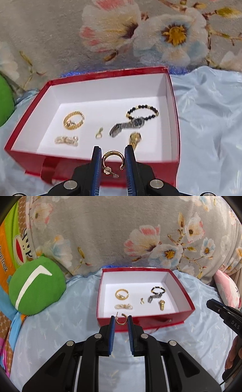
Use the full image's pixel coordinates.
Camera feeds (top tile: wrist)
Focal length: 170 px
<question>Which object lies further away from the lens, the small charm at pixel [99, 133] or point [222, 65]?
a) point [222, 65]
b) the small charm at pixel [99, 133]</question>
<answer>a</answer>
<question>Pick the farther one: point [111, 88] or the gold pendant at pixel [135, 139].
a) the gold pendant at pixel [135, 139]
b) point [111, 88]</question>
<answer>b</answer>
<question>Is the red box at pixel [21, 134] less than 140mm out from the lens?
a) Yes
b) No</question>
<answer>b</answer>
<question>whats closer to the camera point [229, 164] or point [204, 6]
a) point [229, 164]
b) point [204, 6]</question>
<answer>a</answer>
<question>Please estimate how far the red box at pixel [21, 134] lies from the small charm at pixel [99, 133].
a) 376mm
b) 774mm
c) 183mm
d) 1593mm</question>
<answer>c</answer>
